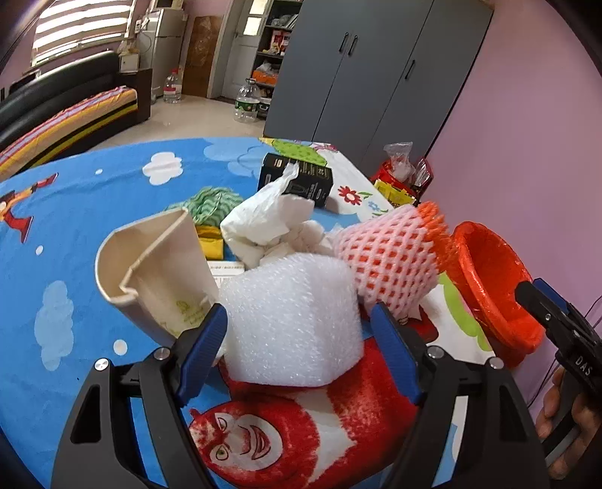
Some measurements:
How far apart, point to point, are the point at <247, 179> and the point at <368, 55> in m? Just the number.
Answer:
1.487
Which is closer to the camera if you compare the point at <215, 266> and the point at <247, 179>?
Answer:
point at <215, 266>
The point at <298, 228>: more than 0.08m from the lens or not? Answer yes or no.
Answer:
Yes.
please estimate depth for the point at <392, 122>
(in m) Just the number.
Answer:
1.333
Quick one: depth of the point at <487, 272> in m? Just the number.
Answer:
0.384
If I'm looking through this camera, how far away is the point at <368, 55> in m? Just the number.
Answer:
1.062
